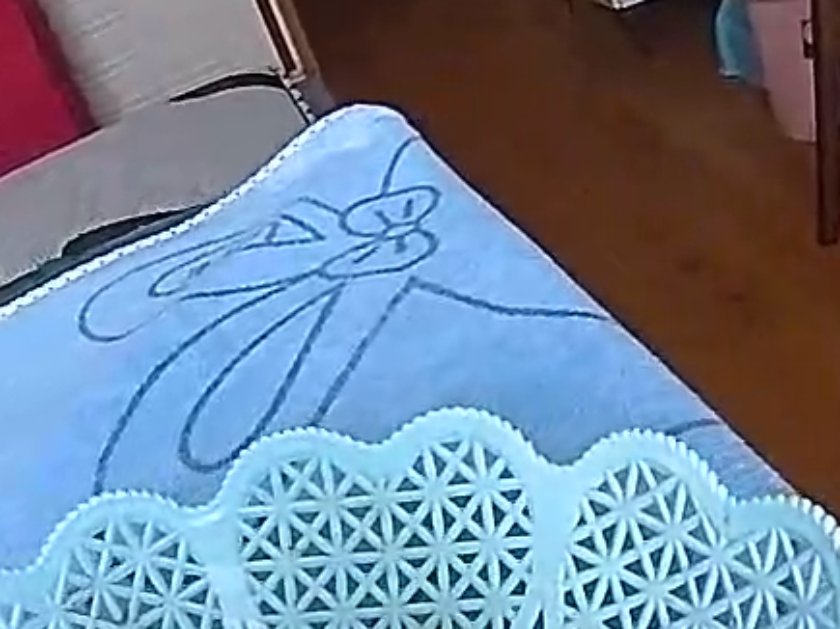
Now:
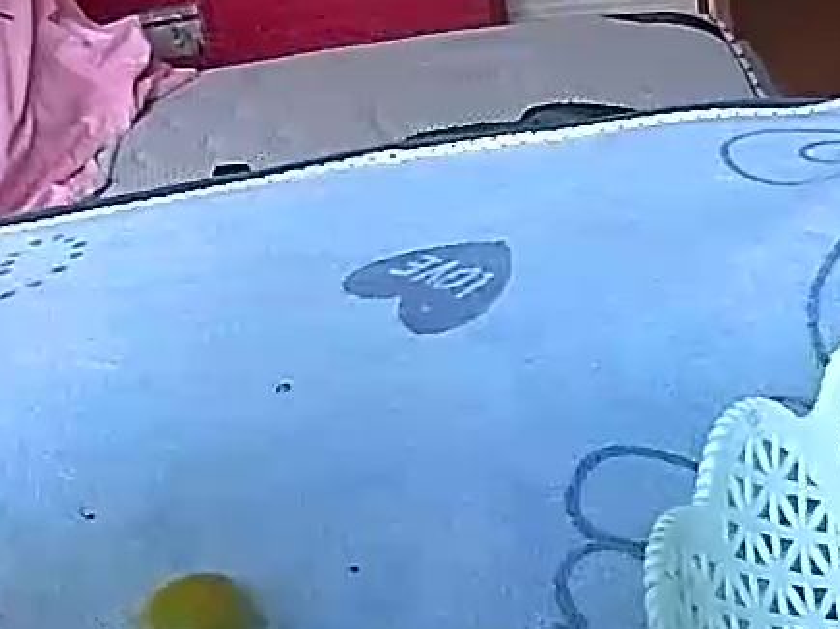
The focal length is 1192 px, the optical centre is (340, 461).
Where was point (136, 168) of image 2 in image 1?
out of view
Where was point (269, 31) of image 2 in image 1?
out of view
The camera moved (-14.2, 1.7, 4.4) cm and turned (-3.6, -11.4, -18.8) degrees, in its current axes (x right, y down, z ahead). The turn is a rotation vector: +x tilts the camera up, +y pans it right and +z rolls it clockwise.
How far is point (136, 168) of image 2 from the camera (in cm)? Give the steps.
Same point in image 1: out of view, so can't triangulate
Depth ≈ 182.7 cm
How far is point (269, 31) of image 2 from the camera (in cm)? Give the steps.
Same point in image 1: out of view, so can't triangulate
Depth ≈ 299.3 cm
